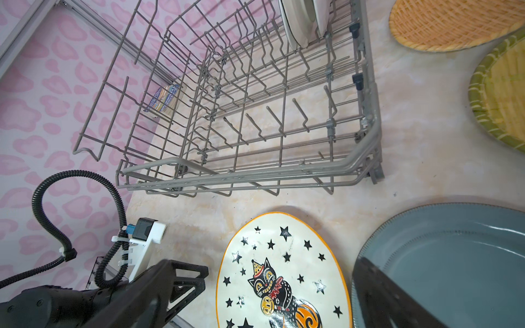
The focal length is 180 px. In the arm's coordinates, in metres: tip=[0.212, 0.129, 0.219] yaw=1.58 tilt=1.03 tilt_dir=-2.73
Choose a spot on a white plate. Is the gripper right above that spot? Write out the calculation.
White plate: pixel (294, 46)
Spot straight below the gripper: (340, 262)
Offset right in the picture ~ -0.002 m
Offset up in the picture ~ 0.314 m
Picture right, in the arm's axes = (cos(yaw), sin(yaw)) = (cos(1.58), sin(1.58)) = (-0.009, 1.000)
Picture up, in the arm's axes = (-sin(yaw), cos(yaw)) = (-1.000, -0.009)
Move = offset right * picture right + offset up * picture up = -0.002 * (-0.009, 1.000) + 0.314 * (-1.000, -0.009) = (-0.314, -0.005) m
Target = tip + move = (0.212, 0.129) + (-0.314, -0.005) = (-0.102, 0.124) m
Length of the move = sqrt((-0.314)**2 + (-0.005)**2) = 0.314 m
Lined up (within 0.02 m)? 0.314 >= 0.02, so no
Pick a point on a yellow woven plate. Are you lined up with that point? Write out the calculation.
Yellow woven plate: pixel (431, 25)
Spot straight below the gripper: (340, 262)
Offset right in the picture ~ 0.190 m
Offset up in the picture ~ 0.310 m
Picture right, in the arm's axes = (cos(yaw), sin(yaw)) = (cos(1.58), sin(1.58)) = (-0.009, 1.000)
Picture up, in the arm's axes = (-sin(yaw), cos(yaw)) = (-1.000, -0.009)
Move = offset right * picture right + offset up * picture up = 0.190 * (-0.009, 1.000) + 0.310 * (-1.000, -0.009) = (-0.312, 0.187) m
Target = tip + move = (0.212, 0.129) + (-0.312, 0.187) = (-0.100, 0.316) m
Length of the move = sqrt((-0.312)**2 + 0.187**2) = 0.364 m
Lined up (within 0.02 m)? 0.364 >= 0.02, so no
